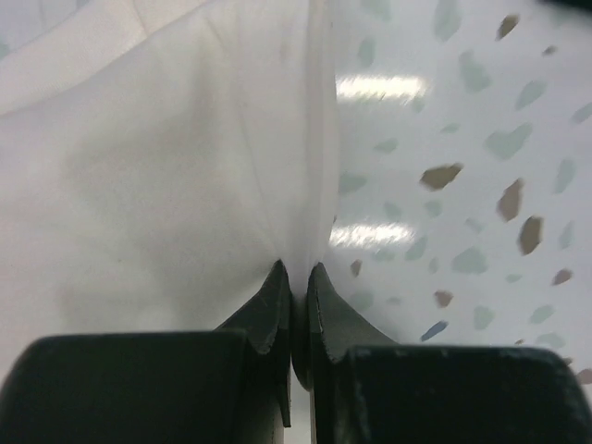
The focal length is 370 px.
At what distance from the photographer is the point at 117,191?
154 millimetres

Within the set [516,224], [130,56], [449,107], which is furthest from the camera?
[516,224]

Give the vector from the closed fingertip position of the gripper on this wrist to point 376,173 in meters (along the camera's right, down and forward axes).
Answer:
(0.035, -0.043, 0.017)

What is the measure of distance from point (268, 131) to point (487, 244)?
12.3 cm

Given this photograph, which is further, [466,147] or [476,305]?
[476,305]

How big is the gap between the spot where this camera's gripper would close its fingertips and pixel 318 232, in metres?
0.027

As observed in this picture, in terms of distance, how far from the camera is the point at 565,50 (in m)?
0.158

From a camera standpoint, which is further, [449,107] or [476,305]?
[476,305]

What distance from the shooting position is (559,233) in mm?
187

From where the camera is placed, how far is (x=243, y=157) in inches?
6.19

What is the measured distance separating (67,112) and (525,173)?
204mm

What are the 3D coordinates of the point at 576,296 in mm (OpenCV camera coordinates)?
(152, 38, 200)

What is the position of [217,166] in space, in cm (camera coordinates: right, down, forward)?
(-3.7, -2.7, 15.7)

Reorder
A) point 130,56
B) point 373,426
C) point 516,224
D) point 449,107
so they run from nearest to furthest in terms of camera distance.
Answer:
1. point 373,426
2. point 130,56
3. point 449,107
4. point 516,224

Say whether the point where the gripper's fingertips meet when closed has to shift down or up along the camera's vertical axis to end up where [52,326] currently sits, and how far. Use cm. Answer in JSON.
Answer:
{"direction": "down", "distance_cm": 2.9}

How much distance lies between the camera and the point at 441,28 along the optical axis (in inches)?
5.91

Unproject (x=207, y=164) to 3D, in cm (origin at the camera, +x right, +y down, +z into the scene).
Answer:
(-4.1, -2.7, 15.7)

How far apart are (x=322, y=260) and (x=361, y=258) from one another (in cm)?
1.9

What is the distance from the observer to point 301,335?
11.1 centimetres

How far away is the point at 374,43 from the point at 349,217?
2.97 inches

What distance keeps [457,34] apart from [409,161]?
0.182 ft

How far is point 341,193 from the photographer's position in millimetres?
168

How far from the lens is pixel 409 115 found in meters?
0.160

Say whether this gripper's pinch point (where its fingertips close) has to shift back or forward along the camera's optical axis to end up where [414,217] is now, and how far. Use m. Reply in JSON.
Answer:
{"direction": "forward", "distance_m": 0.026}

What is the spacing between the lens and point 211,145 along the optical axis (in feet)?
0.507

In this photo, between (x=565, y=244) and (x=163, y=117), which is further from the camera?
(x=565, y=244)

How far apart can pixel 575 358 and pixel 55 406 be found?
26.7cm
